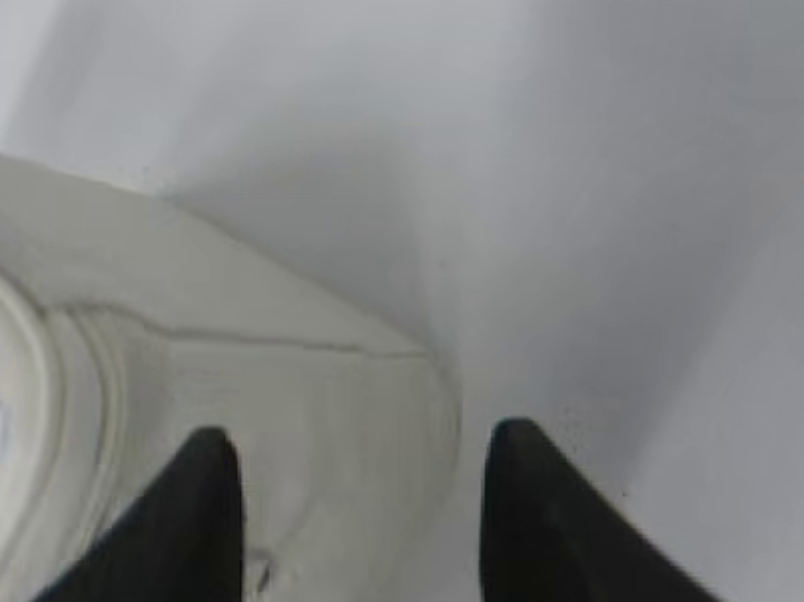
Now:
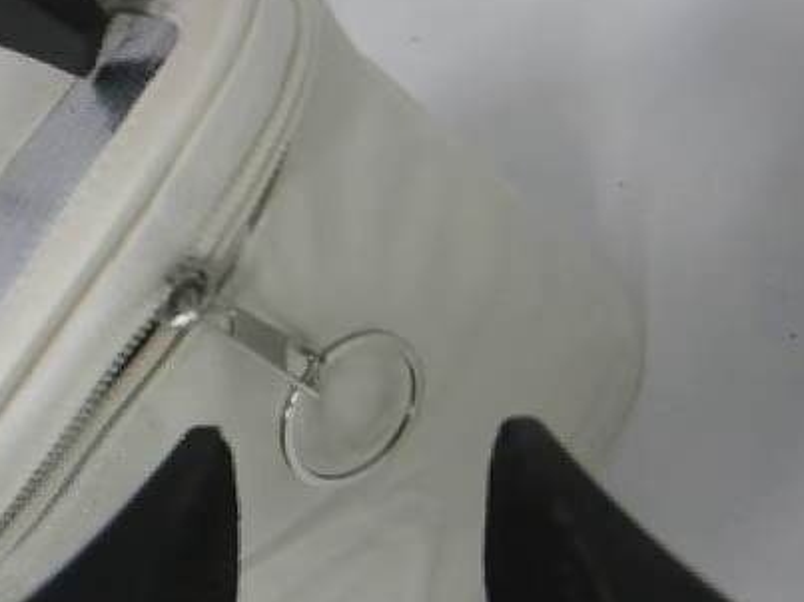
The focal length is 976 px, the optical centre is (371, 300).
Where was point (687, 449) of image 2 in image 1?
out of view
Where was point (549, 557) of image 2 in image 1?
on the gripper
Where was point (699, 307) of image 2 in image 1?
hidden
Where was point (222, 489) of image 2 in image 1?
on the gripper
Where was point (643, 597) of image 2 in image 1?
on the gripper
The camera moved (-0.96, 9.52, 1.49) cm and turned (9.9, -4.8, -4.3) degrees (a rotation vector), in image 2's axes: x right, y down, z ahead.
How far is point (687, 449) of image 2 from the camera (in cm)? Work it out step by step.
In image 1: out of view, so can't triangulate
Estimated depth: about 21.2 cm
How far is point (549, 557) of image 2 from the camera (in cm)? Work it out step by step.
In image 1: it moves with the camera, so can't triangulate
Estimated depth: about 9.0 cm
